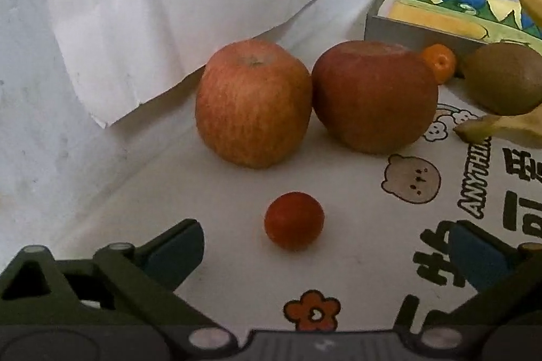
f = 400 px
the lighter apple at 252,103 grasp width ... 5.7 cm
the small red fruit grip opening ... 2.5 cm
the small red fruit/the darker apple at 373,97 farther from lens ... The darker apple
